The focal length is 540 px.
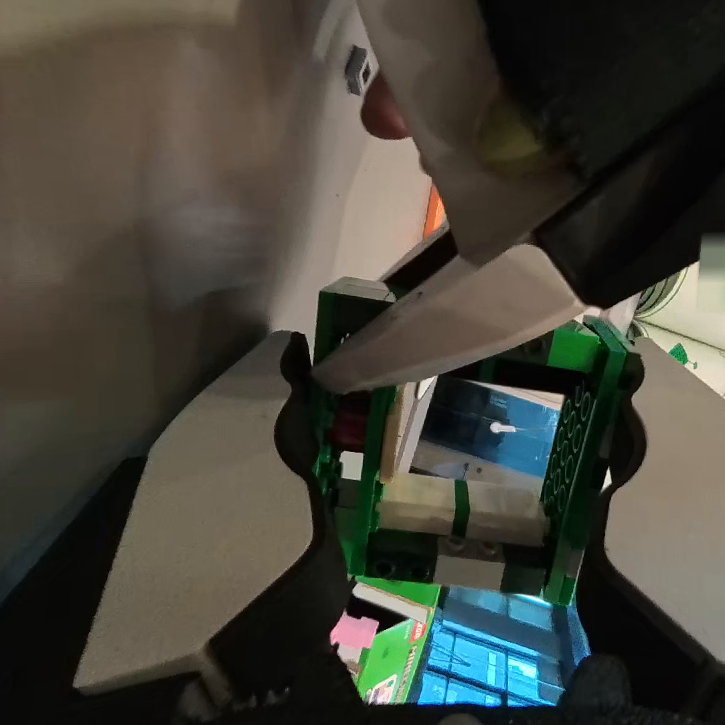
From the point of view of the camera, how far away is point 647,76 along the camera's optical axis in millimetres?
60

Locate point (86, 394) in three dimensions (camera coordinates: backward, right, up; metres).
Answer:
(-0.088, -0.038, -0.005)

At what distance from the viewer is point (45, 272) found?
0.242ft

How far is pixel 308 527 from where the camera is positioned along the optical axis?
0.254ft

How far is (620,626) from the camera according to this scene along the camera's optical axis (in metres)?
0.064

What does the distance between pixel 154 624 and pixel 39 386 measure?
34 mm

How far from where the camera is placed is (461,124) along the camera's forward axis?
0.259ft

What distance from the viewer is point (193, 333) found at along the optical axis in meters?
0.109

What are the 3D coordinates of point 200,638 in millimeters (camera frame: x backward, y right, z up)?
(-65, -17, -32)

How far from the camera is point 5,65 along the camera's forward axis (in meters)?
0.062

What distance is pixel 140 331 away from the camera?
9.5 cm

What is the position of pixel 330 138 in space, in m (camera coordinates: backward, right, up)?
(-0.140, -0.006, 0.055)

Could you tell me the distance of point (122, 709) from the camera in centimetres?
6.1

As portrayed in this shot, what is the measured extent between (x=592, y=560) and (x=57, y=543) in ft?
0.236

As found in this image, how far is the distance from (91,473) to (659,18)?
10.2 cm
